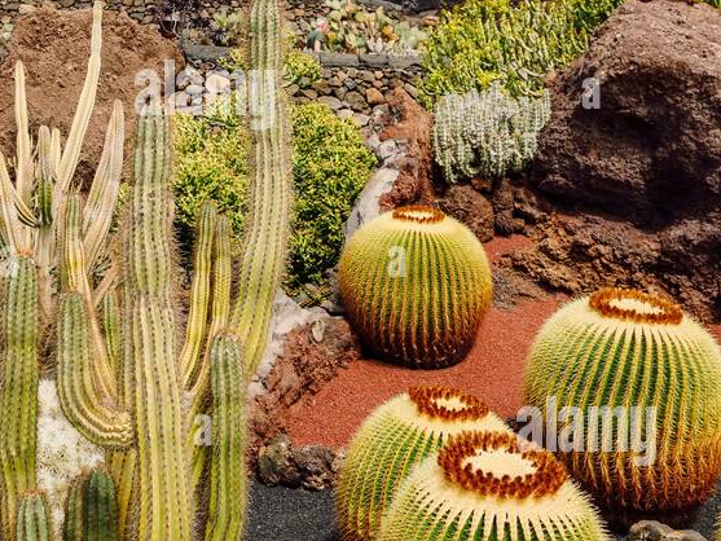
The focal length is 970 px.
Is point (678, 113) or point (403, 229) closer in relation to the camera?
point (403, 229)

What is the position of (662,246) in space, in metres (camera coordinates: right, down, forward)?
(1.94, -0.18, 6.77)

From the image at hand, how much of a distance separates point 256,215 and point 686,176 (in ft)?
15.5

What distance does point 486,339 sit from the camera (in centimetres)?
612

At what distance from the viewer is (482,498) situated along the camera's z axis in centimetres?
264

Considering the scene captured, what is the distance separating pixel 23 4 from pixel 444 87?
9731mm

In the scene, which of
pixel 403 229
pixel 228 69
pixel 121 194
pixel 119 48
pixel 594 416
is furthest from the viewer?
pixel 228 69

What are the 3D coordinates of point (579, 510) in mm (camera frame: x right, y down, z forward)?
(545, 606, 2702)

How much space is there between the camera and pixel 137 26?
940 centimetres

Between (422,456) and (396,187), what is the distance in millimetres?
3776

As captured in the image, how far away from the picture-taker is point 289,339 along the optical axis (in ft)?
17.3

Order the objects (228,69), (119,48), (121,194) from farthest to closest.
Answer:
(228,69), (119,48), (121,194)

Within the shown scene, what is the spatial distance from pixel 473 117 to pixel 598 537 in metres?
5.06

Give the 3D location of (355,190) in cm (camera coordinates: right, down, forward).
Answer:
(-5, -62, 750)

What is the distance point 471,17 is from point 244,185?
3.97 metres

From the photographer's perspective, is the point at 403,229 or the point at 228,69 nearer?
the point at 403,229

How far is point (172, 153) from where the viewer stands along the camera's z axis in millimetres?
2476

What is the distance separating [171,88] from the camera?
10085mm

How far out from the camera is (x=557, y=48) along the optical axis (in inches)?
337

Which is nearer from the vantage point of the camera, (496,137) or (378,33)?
(496,137)

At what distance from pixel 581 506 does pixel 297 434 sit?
238 cm

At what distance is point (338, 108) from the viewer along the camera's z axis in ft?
35.7

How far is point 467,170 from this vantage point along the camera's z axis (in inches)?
290
